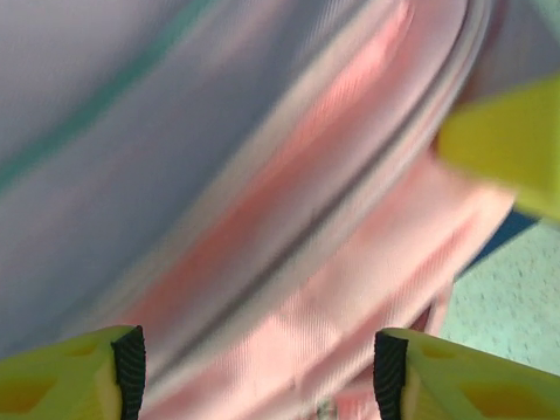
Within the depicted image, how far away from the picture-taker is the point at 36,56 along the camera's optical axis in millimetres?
168

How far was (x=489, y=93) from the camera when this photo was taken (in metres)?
0.141

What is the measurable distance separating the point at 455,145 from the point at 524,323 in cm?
30.9

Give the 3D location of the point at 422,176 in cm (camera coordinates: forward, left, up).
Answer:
(14.5, -4.4, 1.1)

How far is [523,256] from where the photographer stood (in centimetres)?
39.2

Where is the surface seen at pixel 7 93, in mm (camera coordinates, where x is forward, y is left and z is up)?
(165, 104, 45)

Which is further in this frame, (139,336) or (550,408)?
(139,336)

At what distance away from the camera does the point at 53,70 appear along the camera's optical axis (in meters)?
0.168

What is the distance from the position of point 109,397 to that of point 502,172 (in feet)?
0.351

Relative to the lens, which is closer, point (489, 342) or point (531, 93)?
point (531, 93)

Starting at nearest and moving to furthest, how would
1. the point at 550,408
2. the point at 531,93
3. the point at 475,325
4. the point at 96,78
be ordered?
the point at 550,408 < the point at 531,93 < the point at 96,78 < the point at 475,325

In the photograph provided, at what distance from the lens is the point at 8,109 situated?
6.44 inches

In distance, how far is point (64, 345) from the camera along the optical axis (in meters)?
0.079

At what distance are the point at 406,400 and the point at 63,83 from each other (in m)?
0.158

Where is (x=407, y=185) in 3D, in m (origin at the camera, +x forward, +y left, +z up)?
(0.146, -0.040, 0.008)

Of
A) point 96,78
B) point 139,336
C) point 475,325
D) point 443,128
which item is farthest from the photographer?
point 475,325

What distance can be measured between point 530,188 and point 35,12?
0.608 feet

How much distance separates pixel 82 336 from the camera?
8.3 cm

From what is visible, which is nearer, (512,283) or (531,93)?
(531,93)

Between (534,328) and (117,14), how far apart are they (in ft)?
1.273

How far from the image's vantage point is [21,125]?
6.40 inches

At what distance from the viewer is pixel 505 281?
38.1cm
